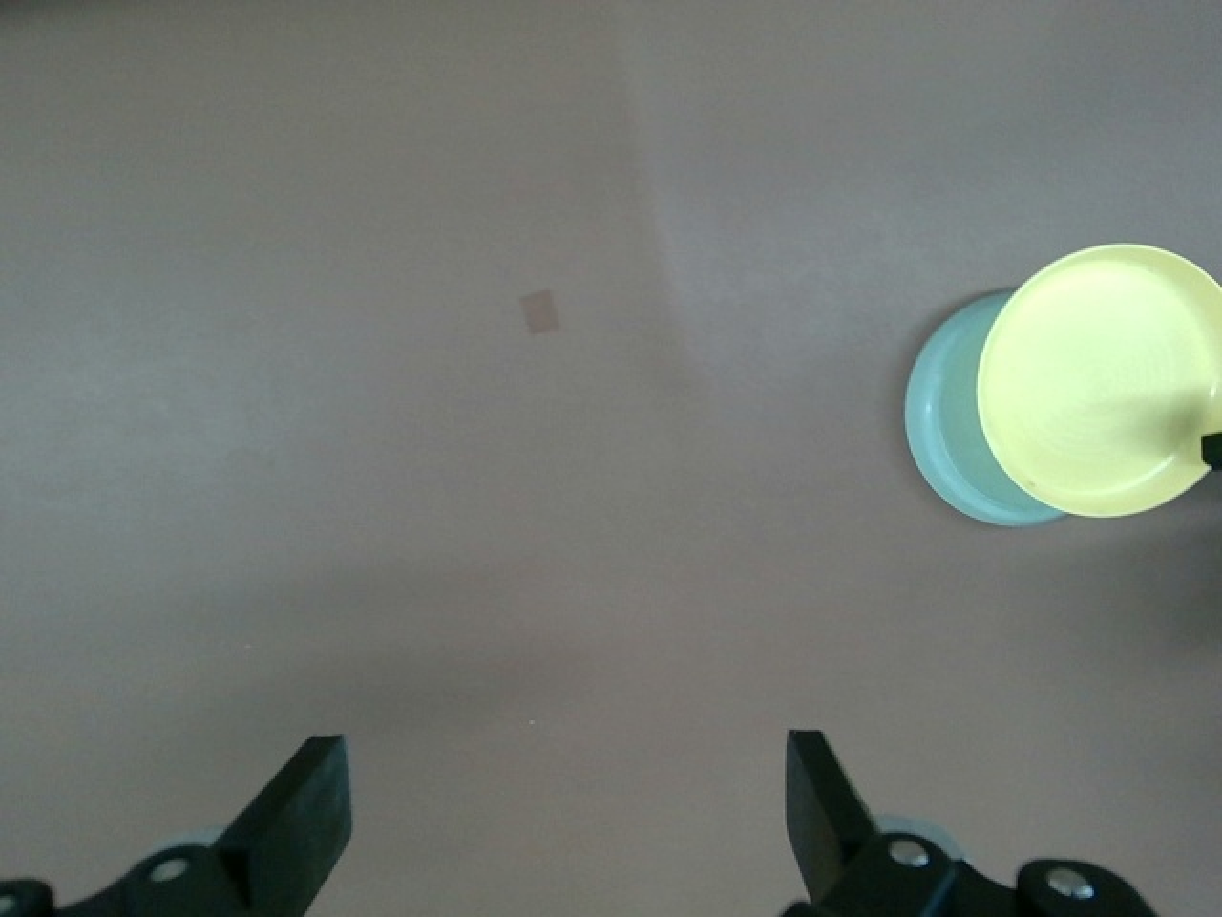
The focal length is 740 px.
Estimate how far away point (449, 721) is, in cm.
57.9
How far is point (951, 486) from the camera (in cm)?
54.8
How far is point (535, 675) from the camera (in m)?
0.58
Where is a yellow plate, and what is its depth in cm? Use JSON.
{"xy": [1100, 362], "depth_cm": 45.9}
